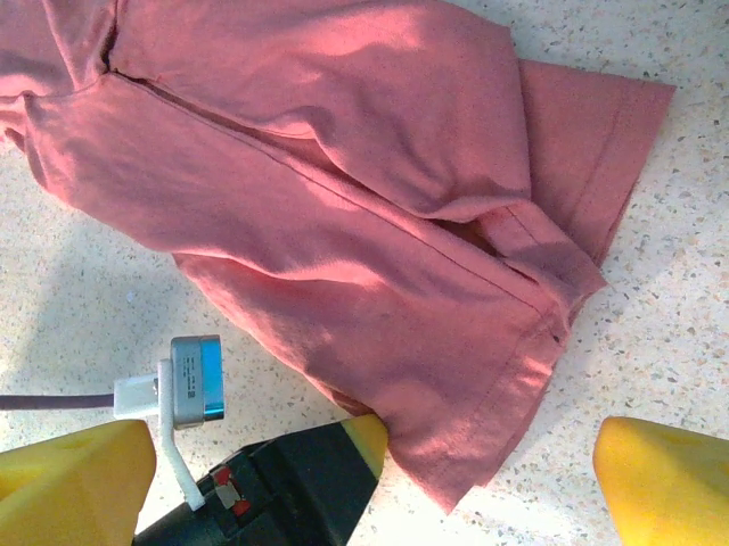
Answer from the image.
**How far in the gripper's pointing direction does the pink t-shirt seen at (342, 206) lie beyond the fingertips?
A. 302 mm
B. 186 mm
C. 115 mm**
B.

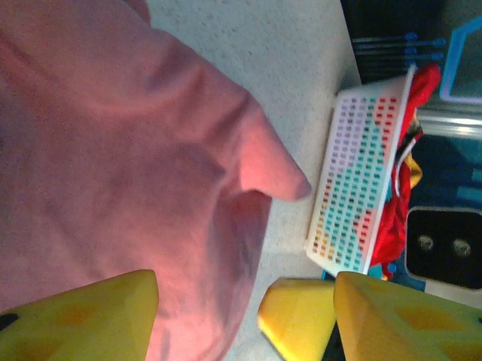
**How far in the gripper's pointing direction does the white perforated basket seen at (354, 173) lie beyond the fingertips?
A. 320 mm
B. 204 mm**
A.

